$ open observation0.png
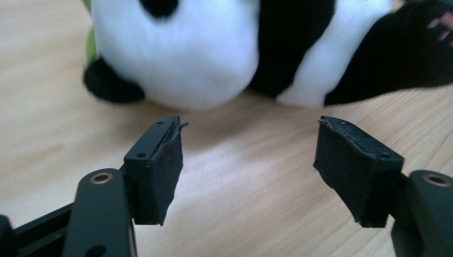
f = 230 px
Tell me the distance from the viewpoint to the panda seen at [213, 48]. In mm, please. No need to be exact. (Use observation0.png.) 125 millimeters
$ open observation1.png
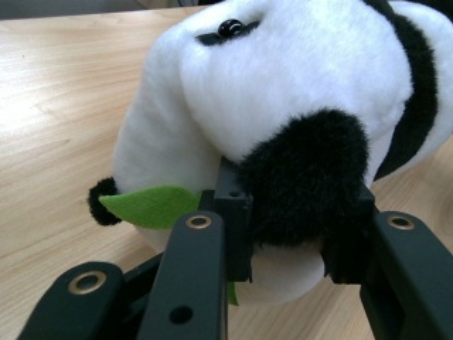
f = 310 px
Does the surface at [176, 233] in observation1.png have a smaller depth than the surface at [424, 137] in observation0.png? yes
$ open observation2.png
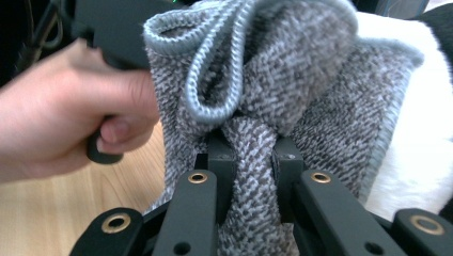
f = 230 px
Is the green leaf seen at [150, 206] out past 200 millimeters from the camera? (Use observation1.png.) no
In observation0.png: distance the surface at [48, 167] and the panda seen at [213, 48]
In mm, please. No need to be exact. 139 millimeters
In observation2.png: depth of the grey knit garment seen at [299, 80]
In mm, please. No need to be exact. 83 millimeters
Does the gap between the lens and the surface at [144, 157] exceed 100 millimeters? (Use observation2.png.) yes
